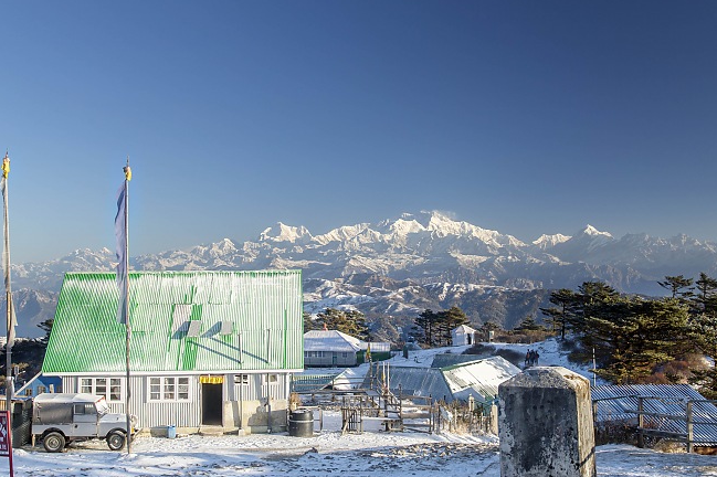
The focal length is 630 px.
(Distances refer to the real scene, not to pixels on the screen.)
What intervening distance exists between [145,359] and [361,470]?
48.0 ft

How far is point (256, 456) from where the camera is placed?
70.8ft

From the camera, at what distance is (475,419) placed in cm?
3219

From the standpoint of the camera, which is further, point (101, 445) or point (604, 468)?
point (101, 445)

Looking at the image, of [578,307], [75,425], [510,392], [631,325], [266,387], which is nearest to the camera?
[510,392]

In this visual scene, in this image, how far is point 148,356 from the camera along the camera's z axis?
29121 millimetres

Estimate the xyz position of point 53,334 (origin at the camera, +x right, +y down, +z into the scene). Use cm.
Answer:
(-1464, 459, 3009)

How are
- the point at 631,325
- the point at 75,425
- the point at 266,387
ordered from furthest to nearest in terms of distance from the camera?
1. the point at 631,325
2. the point at 266,387
3. the point at 75,425

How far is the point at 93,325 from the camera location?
30.7 meters

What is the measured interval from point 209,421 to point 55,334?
868cm

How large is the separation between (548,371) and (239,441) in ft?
58.0

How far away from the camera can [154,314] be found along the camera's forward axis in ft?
103

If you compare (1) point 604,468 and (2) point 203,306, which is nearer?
(1) point 604,468

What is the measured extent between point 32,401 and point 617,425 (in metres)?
20.5

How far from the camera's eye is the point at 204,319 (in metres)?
31.1

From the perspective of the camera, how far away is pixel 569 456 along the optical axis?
1059 centimetres

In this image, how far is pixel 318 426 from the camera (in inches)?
1159

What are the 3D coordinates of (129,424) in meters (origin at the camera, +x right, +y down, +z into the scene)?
(-8.01, 6.52, 22.04)

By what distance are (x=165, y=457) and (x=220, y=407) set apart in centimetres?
856

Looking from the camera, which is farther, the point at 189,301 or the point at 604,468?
the point at 189,301

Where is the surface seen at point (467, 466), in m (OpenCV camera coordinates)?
(3.11, 6.50, 18.08)

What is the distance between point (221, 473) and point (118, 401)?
12735 mm

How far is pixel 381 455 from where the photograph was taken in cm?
2101
